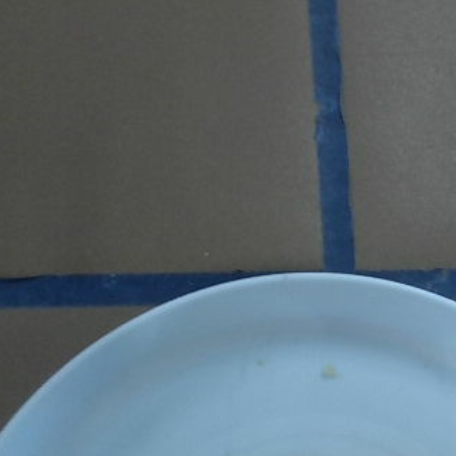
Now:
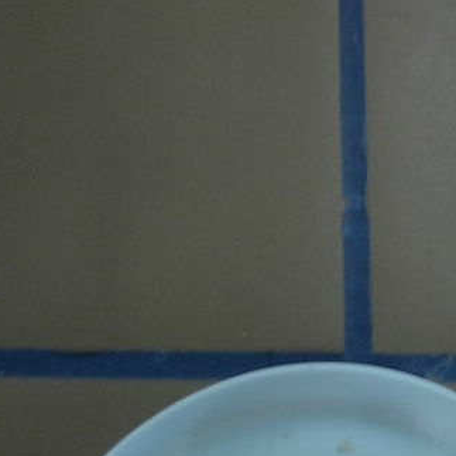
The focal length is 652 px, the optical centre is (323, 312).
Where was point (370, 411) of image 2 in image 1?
[358, 329]
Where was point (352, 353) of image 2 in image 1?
[333, 270]
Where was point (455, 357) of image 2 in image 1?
[450, 273]
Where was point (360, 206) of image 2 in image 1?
[335, 111]
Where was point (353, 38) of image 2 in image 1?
out of view
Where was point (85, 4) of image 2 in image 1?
out of view
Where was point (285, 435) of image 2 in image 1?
[260, 361]
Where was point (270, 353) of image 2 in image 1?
[239, 273]
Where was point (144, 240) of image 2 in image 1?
[88, 151]
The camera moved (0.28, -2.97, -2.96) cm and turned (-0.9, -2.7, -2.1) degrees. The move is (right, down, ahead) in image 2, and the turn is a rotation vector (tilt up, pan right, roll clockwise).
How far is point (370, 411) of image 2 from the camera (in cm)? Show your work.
Match in image 1: (358, 329)
Lens distortion: small
Without the rotation = (358, 329) rotated by (0.9, 2.7, 2.1) degrees = (388, 321)
Shift in y = 321 − 411 = -90 px
Pixels from centre = 321 − 312 = 9 px
Depth = (focal length × move down − pixels from centre × move ahead) ÷ shift = (652 × (-2.97) − 9 × (-2.96)) ÷ (-90) = (-1936.44 − (-26.64)) ÷ (-90) = -1909.8 ÷ (-90) = 21.2 cm
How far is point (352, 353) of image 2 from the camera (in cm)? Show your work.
Match in image 1: (333, 270)
Lens distortion: small
Without the rotation = (333, 270) rotated by (0.9, 2.7, 2.1) degrees = (366, 261)
Shift in y = 261 − 353 = -92 px
Pixels from centre = 261 − 312 = -51 px
Depth = (focal length × move down − pixels from centre × move ahead) ÷ shift = (652 × (-2.97) − (-51) × (-2.96)) ÷ (-92) = (-1936.44 − 150.96) ÷ (-92) = -2087.4 ÷ (-92) = 22.7 cm
